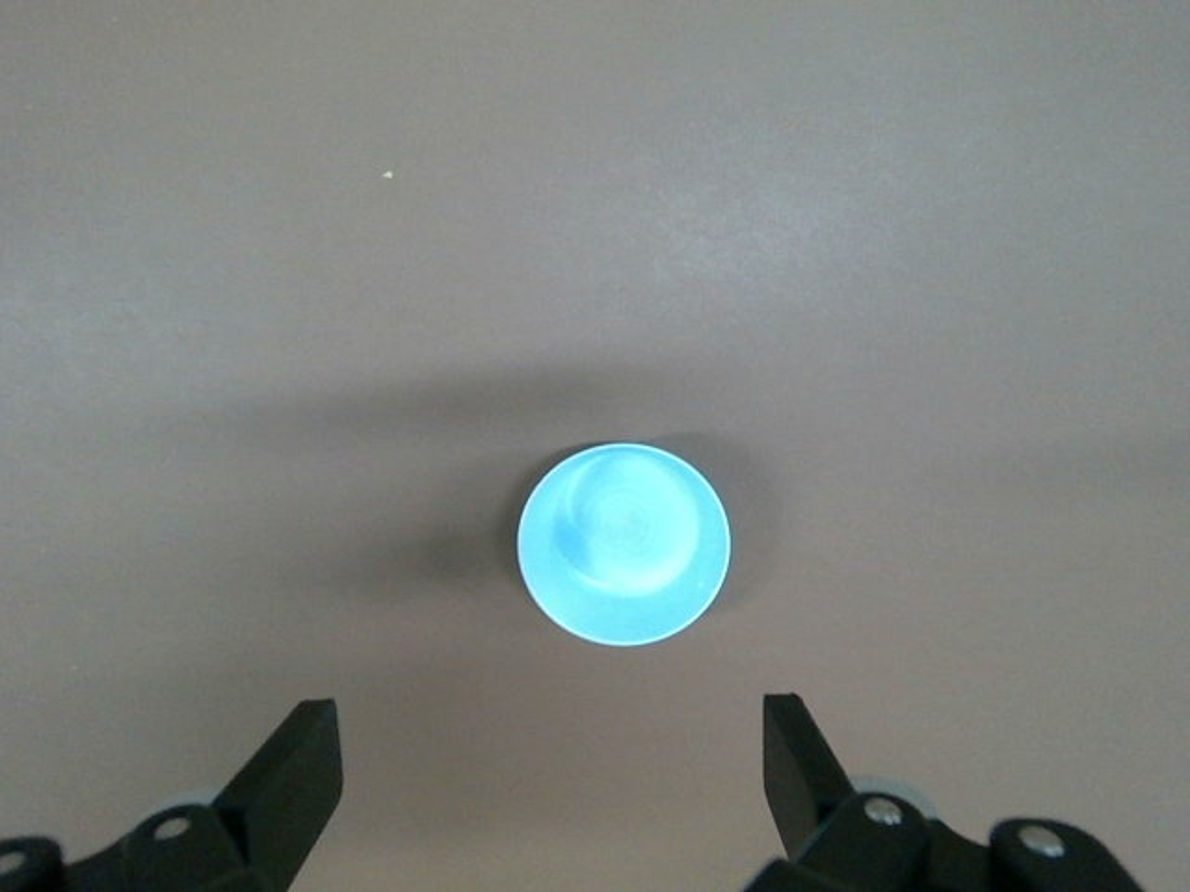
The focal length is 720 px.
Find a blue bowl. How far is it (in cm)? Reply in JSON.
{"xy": [623, 541], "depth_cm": 45.0}
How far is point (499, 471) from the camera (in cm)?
44.6
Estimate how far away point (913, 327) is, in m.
0.418
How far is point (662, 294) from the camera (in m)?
0.420
